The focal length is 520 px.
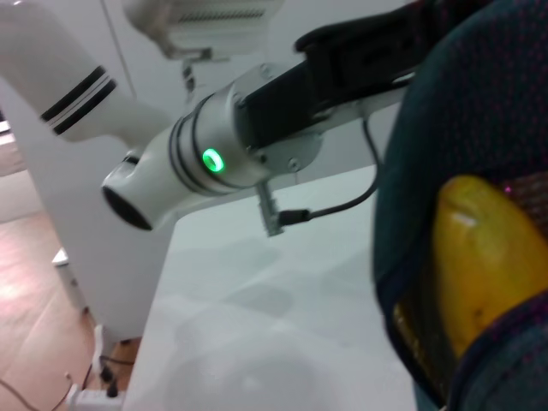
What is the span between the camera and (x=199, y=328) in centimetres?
41.5

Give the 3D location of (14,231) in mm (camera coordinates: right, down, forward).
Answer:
(-1512, 140, 2982)

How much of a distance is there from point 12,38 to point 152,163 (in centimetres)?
11.7

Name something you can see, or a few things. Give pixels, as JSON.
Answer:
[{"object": "banana", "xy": [484, 258]}, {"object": "bag", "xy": [462, 103]}]

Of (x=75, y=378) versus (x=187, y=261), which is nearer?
(x=187, y=261)

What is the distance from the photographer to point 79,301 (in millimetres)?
1874

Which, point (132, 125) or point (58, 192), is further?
point (58, 192)

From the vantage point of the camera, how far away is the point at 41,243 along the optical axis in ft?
8.85

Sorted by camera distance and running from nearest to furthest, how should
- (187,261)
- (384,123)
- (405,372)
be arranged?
1. (405,372)
2. (187,261)
3. (384,123)

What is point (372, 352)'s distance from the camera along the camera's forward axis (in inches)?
13.62

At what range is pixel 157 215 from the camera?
36.8 centimetres

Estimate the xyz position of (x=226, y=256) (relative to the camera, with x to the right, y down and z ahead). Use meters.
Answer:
(-0.053, 0.050, 0.520)

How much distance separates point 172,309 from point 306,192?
0.25m

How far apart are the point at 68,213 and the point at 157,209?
1.17 m

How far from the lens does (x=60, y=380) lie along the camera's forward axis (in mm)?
1592

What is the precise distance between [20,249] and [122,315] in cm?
141.2

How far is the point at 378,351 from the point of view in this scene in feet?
1.13

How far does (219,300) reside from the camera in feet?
1.47
